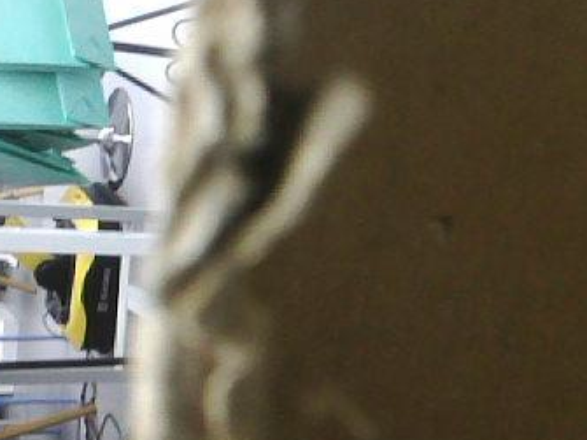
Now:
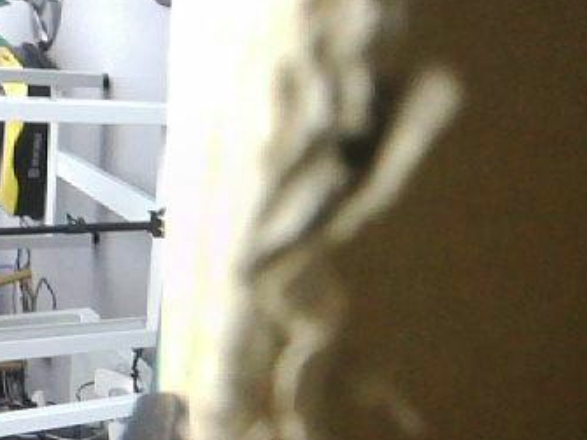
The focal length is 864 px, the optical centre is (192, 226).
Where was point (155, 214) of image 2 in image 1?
hidden
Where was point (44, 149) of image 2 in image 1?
[115, 283]
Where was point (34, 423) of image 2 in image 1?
out of view
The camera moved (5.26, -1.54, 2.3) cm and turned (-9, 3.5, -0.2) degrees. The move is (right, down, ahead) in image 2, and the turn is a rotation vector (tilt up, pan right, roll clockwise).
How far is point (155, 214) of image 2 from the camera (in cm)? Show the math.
Match in image 1: hidden, so can't triangulate
Depth by eye ≈ 197.9 cm
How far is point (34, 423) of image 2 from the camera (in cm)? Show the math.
Match in image 1: out of view, so can't triangulate
Depth by eye ≈ 205.0 cm
